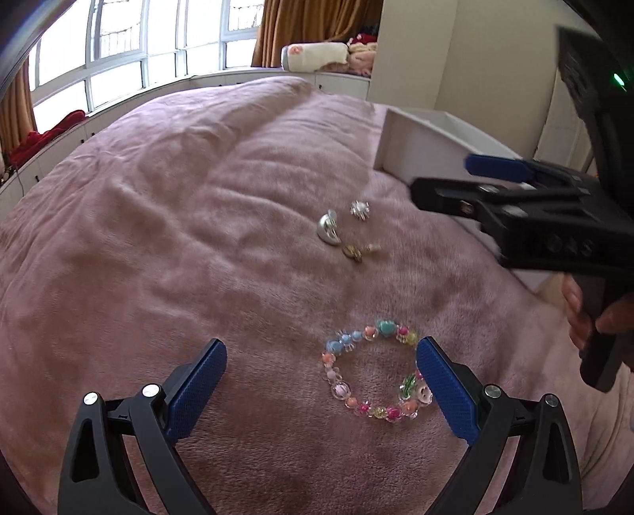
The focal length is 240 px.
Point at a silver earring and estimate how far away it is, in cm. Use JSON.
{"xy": [327, 226], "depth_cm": 20.3}
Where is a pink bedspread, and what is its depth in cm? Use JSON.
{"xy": [170, 235], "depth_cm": 17.7}
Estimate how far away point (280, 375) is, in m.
0.130
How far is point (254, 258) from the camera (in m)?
0.176
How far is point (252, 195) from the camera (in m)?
0.219
